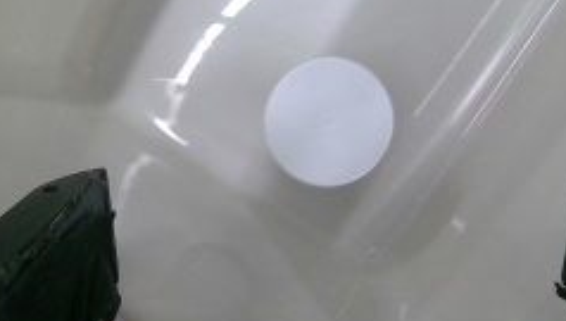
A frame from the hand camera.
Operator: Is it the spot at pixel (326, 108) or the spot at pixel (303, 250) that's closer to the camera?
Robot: the spot at pixel (326, 108)
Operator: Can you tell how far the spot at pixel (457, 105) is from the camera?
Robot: 21cm
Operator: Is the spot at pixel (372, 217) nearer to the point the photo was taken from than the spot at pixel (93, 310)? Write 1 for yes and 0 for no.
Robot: 0
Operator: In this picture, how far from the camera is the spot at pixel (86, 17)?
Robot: 21cm
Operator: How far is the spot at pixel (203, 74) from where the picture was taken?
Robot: 22cm
